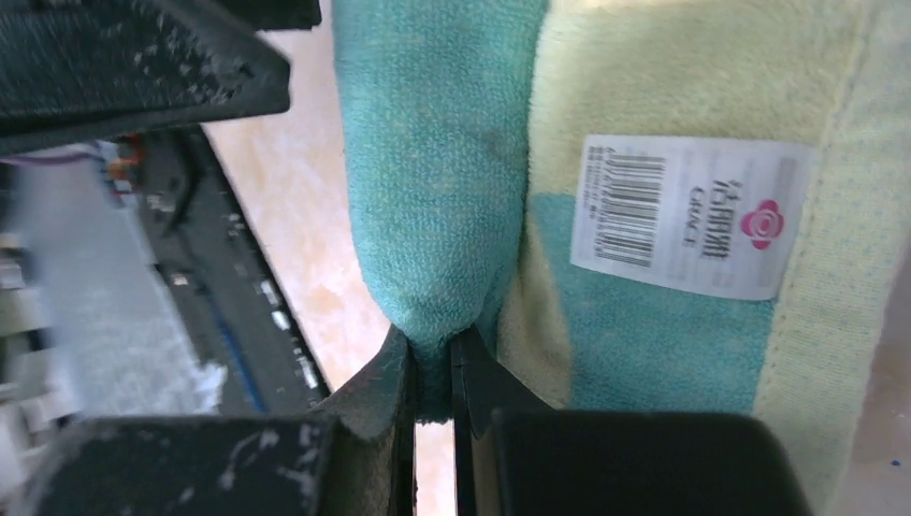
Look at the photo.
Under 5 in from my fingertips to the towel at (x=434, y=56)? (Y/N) Y.
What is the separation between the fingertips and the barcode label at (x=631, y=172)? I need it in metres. The gap is 0.076 m.
